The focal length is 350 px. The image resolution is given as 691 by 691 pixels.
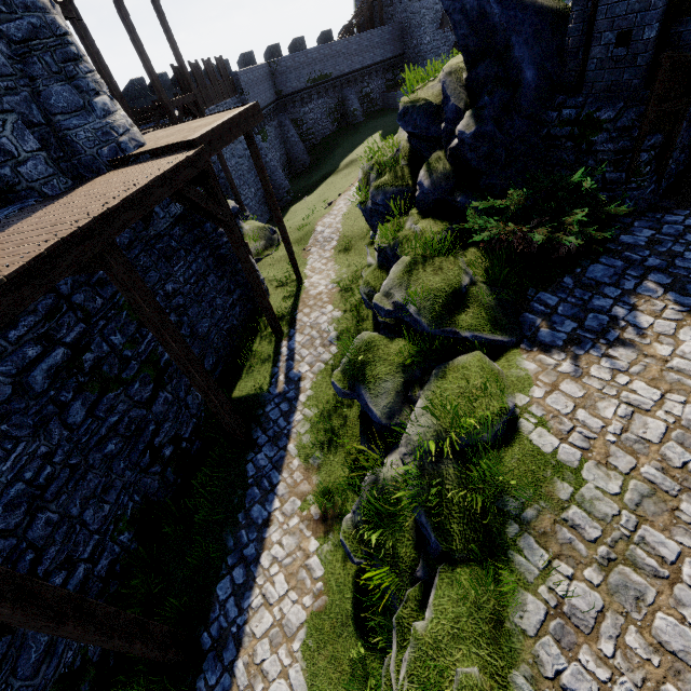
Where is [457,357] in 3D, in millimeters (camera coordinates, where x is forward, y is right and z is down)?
(6375, 2062, 229)

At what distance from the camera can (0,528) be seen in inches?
204

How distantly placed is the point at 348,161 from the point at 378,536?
97.2 feet

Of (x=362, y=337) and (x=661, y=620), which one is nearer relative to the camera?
(x=661, y=620)

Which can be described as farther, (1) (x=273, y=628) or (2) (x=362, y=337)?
(2) (x=362, y=337)

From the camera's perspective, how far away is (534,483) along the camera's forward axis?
442cm

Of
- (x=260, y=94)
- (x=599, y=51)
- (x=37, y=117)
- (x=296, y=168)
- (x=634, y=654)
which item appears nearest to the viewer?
(x=634, y=654)

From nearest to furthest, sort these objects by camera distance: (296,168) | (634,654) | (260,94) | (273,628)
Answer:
(634,654), (273,628), (260,94), (296,168)

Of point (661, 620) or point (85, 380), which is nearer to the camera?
point (661, 620)

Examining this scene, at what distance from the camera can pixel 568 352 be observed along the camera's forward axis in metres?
5.61

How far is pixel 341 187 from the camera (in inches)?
949

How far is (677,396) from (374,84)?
4332 cm

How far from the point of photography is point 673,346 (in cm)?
514

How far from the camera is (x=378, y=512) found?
552 centimetres

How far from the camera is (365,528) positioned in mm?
5320

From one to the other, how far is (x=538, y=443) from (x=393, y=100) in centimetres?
4291

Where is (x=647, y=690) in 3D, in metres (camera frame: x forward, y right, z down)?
(3.23, 2.82, 3.23)

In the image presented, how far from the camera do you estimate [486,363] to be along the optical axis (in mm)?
5801

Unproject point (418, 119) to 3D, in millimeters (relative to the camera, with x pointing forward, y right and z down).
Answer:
(9359, 1974, -6127)

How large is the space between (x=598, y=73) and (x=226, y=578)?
11959mm

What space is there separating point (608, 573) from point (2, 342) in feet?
30.2

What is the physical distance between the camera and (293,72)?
31156 millimetres

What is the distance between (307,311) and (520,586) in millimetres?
9557
